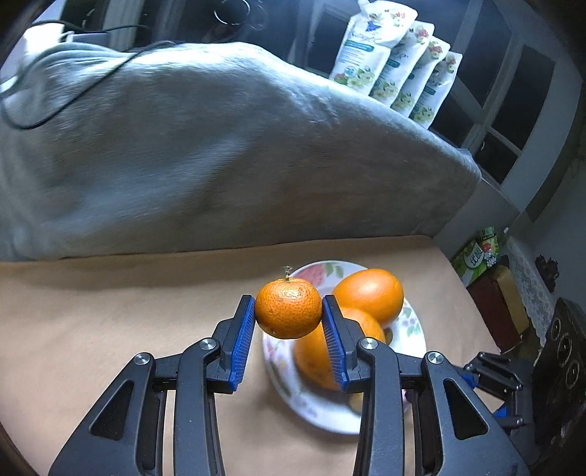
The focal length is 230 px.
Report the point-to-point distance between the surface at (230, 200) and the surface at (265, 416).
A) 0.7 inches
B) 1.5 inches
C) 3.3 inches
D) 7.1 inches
D
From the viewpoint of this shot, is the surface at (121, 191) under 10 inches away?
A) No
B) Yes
B
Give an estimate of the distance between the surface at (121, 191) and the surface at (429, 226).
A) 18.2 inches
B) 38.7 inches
A
